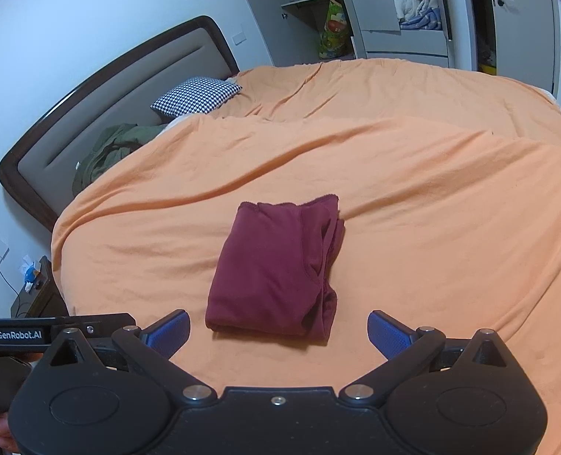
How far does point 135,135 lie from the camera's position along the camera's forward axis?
1177mm

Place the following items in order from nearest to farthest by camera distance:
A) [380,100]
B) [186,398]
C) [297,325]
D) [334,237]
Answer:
[186,398]
[297,325]
[334,237]
[380,100]

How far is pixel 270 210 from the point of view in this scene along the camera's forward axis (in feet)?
1.620

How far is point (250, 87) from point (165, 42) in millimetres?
730

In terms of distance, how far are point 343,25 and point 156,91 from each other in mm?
2036

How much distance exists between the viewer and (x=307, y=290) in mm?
369

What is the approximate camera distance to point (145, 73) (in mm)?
1428

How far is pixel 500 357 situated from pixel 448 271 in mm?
363

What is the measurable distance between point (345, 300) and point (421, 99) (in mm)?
1011

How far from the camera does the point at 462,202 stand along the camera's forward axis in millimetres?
443

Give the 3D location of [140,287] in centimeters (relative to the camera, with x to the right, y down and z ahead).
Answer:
(-27.6, 11.5, 48.4)

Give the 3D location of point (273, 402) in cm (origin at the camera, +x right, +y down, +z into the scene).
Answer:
(-0.2, 3.8, 5.2)

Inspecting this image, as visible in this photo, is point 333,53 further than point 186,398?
Yes

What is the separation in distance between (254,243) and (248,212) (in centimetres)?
8.1

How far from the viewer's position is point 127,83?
1.362m

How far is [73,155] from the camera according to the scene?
1.200m

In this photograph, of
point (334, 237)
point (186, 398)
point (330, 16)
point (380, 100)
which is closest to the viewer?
point (186, 398)

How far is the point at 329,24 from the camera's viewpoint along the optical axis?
2362 millimetres

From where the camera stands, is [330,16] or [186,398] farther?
[330,16]

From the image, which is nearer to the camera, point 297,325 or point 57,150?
point 297,325

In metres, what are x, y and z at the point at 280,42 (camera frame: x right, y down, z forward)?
(-0.007, -2.021, 2.517)

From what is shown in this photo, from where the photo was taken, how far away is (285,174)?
0.631 m
